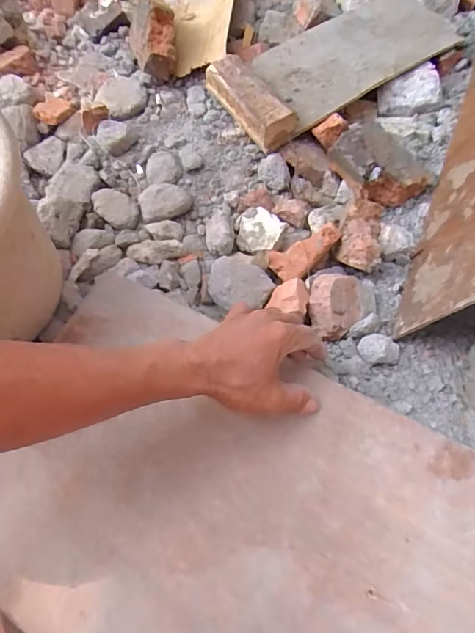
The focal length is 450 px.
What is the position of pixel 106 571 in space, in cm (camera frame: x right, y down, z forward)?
(-10.9, 21.2, 38.6)

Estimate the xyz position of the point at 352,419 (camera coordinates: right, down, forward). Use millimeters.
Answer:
(102, 91, 398)

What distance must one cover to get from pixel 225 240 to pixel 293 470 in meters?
0.28

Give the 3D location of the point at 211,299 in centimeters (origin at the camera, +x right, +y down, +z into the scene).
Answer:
(-3.2, -2.1, 54.4)

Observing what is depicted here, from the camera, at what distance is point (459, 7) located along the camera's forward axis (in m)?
0.72

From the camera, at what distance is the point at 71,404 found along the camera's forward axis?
30.0 cm

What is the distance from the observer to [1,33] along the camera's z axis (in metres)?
0.72

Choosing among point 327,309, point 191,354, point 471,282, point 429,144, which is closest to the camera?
point 191,354

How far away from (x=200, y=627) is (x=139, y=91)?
0.69 meters

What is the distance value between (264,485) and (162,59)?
61.1cm

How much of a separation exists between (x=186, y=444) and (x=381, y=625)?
0.20 m

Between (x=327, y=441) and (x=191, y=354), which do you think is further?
(x=327, y=441)

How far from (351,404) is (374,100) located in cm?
48.8

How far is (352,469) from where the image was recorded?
0.39m

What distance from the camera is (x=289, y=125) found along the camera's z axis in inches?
23.73

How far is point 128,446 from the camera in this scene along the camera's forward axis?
421mm

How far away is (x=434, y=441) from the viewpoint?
0.38 m

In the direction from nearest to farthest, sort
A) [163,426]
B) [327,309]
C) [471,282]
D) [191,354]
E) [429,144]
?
1. [191,354]
2. [471,282]
3. [163,426]
4. [327,309]
5. [429,144]

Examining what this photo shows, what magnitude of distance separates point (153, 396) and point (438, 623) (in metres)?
0.27

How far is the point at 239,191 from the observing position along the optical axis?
0.60m

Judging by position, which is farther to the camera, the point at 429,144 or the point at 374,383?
the point at 429,144

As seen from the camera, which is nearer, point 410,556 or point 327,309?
point 410,556

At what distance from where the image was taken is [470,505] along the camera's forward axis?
14.24 inches
